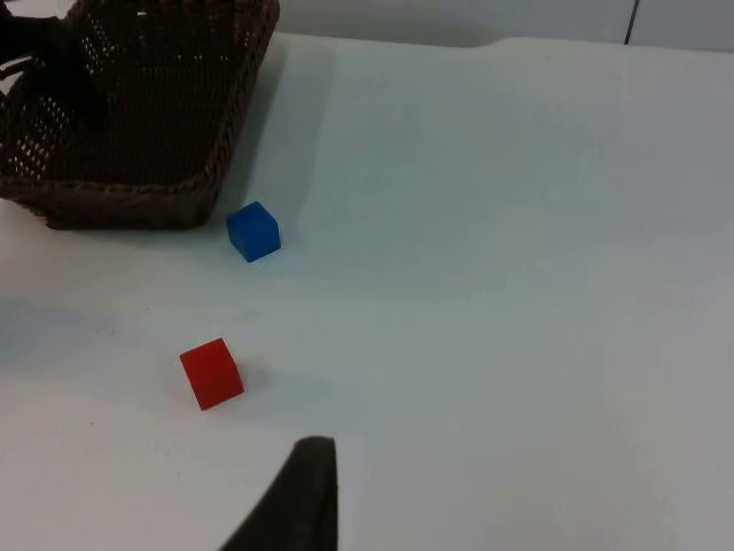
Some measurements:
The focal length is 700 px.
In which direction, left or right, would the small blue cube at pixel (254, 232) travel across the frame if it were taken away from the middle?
Left.

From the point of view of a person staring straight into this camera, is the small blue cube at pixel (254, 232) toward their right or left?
Right.

